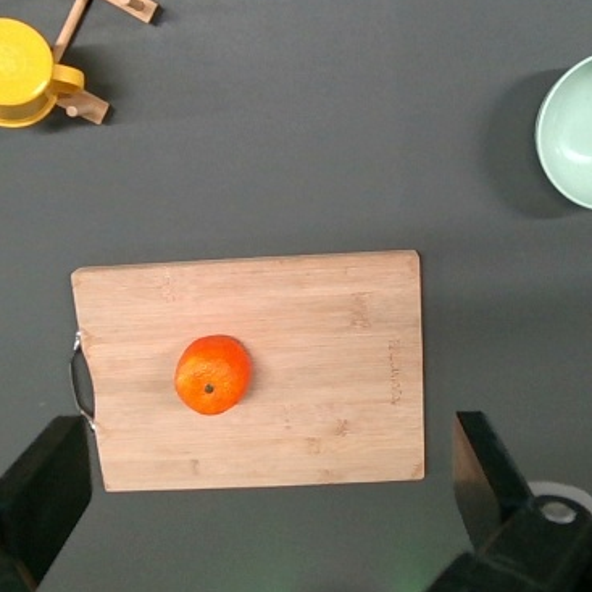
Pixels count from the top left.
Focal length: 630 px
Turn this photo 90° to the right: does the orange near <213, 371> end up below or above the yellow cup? Below.
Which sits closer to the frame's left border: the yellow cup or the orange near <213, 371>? The yellow cup.
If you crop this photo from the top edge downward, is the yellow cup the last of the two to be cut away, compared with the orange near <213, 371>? No.
